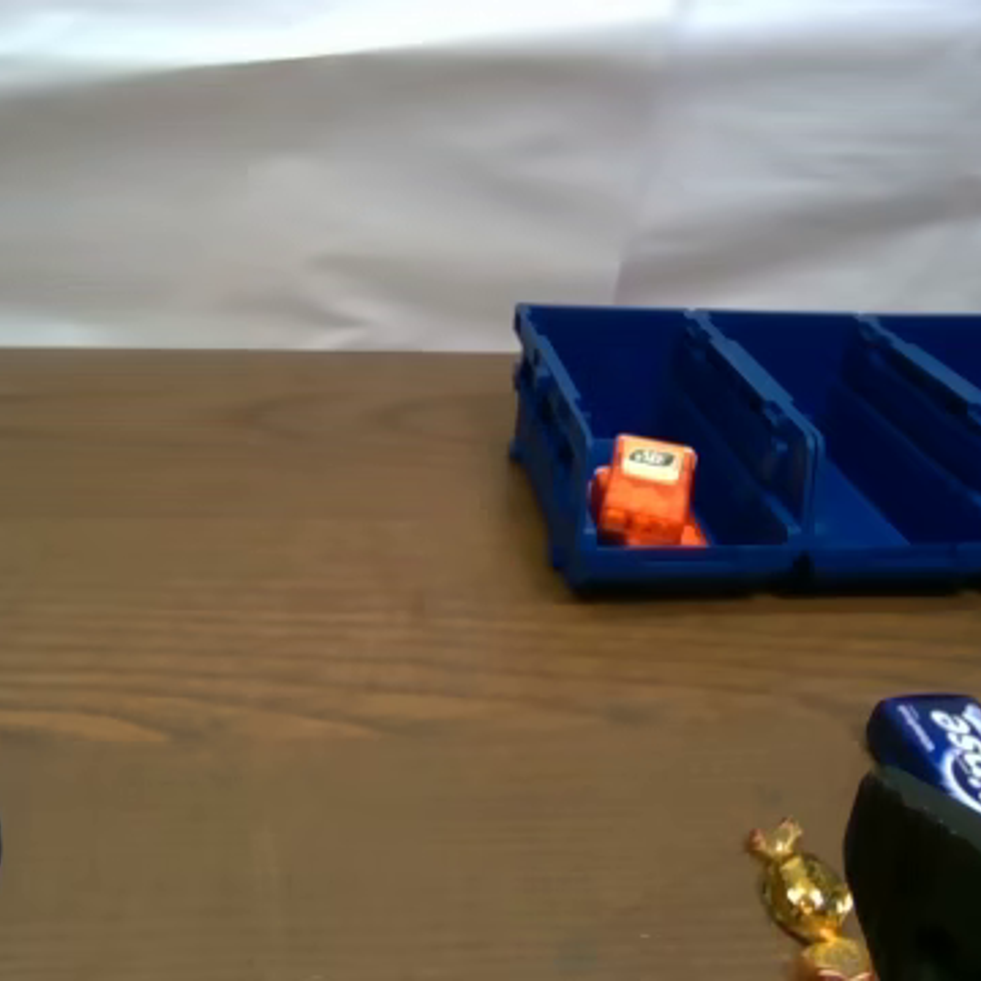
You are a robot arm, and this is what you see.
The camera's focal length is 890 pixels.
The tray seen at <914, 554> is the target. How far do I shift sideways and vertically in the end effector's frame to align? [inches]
8.1 in to the right, 4.8 in down

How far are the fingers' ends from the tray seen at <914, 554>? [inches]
14.4 in

